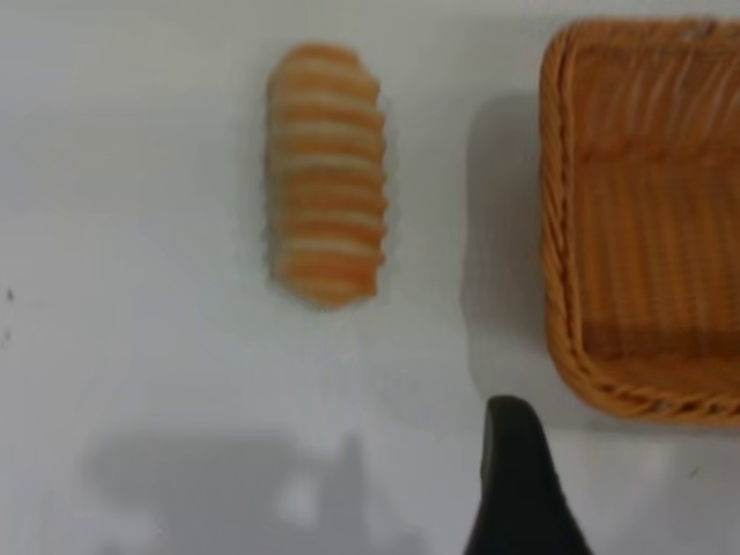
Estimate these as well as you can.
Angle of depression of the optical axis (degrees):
71
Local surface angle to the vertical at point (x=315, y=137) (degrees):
82
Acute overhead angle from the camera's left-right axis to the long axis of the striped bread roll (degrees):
88
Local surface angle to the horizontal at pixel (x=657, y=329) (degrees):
7
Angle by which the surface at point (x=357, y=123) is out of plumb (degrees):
74
